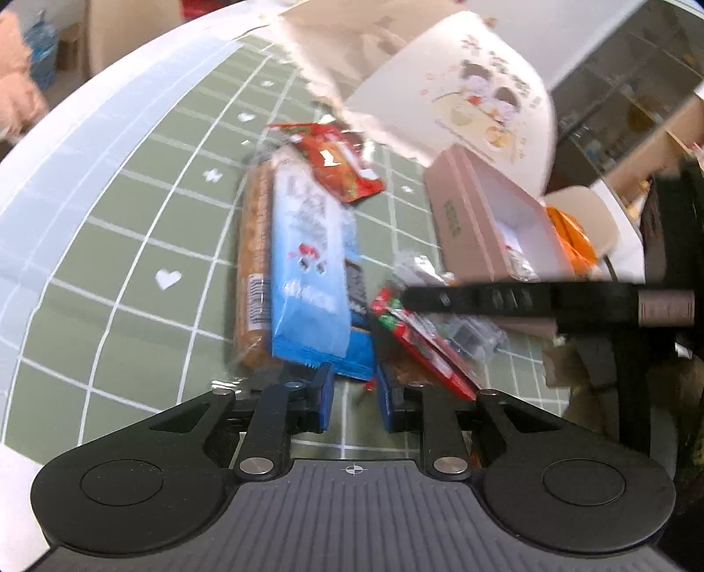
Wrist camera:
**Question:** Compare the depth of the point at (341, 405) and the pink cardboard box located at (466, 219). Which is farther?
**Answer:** pink cardboard box located at (466, 219)

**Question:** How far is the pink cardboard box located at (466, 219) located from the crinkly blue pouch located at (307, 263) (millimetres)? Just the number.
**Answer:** 190

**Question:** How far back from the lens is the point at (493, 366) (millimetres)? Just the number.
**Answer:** 285

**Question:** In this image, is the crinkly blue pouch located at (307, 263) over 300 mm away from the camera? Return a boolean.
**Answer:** False

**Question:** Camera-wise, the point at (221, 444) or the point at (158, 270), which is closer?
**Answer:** point at (221, 444)

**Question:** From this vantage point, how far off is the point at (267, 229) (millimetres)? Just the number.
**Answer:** 181

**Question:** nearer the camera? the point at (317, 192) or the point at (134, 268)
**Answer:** point at (134, 268)

